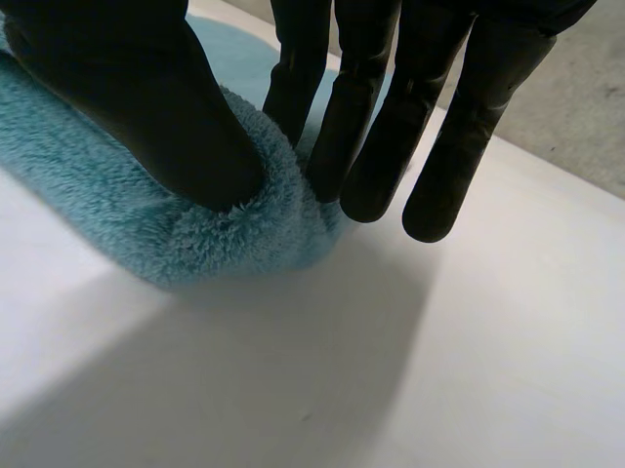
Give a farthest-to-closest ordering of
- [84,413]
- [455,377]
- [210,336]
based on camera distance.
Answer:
[455,377] → [210,336] → [84,413]

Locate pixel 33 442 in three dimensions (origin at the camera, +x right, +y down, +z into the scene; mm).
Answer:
(-56, 43, 78)

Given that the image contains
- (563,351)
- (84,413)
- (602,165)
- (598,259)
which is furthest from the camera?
(602,165)

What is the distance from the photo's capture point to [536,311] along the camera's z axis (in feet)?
0.604

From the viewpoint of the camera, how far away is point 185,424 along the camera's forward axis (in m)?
0.089

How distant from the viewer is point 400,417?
0.364 ft

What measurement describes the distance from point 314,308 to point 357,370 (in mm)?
25

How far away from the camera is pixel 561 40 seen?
0.479m

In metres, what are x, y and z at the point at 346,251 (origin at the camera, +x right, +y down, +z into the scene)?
(0.016, 0.009, 0.163)

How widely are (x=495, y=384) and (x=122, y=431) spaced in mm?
120

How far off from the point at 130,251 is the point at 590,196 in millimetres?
523

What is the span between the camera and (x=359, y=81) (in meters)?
0.134

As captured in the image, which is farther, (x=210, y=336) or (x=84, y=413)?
(x=210, y=336)

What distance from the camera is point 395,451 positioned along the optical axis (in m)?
0.102

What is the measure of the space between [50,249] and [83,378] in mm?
43

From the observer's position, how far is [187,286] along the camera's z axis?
0.119 metres

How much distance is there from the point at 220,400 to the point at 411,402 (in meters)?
0.058

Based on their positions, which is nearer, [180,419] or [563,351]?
[180,419]

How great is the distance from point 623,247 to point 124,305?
376mm

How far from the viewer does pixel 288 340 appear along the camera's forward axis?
117mm

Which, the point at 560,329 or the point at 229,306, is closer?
the point at 229,306

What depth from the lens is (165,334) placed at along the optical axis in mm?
104

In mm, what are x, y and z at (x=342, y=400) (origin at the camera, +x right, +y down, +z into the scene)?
(9, 48, 108)
